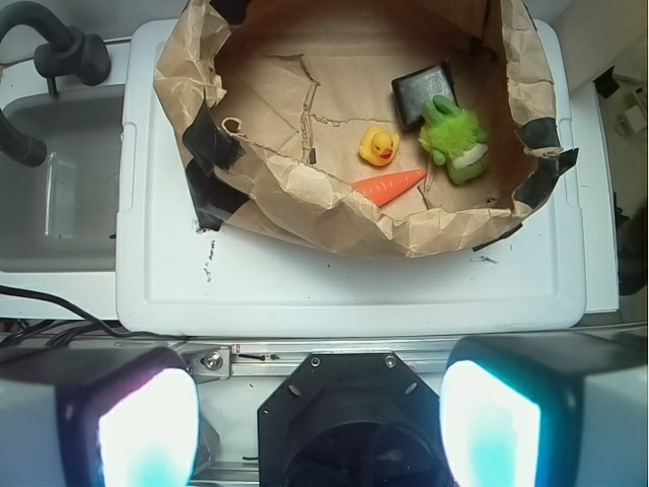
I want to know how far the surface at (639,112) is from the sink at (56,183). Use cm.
58.1
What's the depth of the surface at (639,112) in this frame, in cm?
29.1
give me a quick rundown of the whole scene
An open brown paper bag with black tape on its edges sits on a white plastic surface, holding a yellow rubber duck, an orange carrot, a fuzzy green toy and a dark square object. A grey sink with a dark faucet is on the left. Two gripper fingers with bright glowing pads are at the bottom, with a metal rail and black mount between them.
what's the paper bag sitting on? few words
a white plastic lid or board
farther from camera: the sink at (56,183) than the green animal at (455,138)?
yes
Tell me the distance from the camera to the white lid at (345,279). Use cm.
28.6
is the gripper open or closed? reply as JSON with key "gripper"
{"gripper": "open"}
